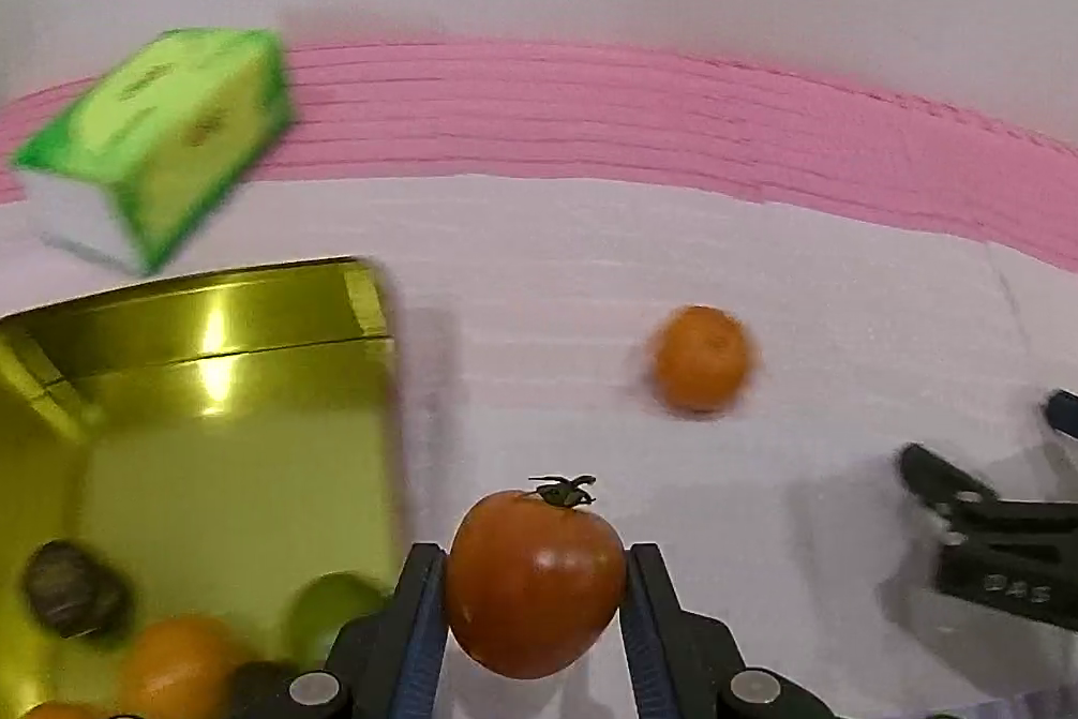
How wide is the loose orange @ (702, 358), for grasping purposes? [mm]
40 millimeters
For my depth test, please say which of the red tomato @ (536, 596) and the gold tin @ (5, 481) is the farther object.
The gold tin
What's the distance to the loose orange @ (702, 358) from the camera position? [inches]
9.0 inches
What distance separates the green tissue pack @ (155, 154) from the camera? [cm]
25.0 centimeters
